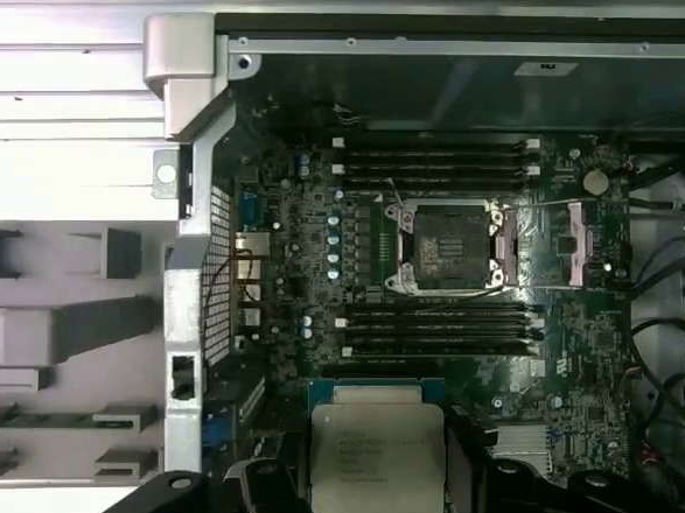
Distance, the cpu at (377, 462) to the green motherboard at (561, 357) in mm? 270 mm.
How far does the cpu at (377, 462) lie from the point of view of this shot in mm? 143 mm.
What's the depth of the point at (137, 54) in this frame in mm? 385 mm.
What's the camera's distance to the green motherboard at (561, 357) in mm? 358 mm.
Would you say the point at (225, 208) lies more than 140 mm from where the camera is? Yes.
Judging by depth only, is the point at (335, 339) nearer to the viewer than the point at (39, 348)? No.
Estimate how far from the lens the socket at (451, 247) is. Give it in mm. 358 mm.
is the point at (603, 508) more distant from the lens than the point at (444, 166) No.
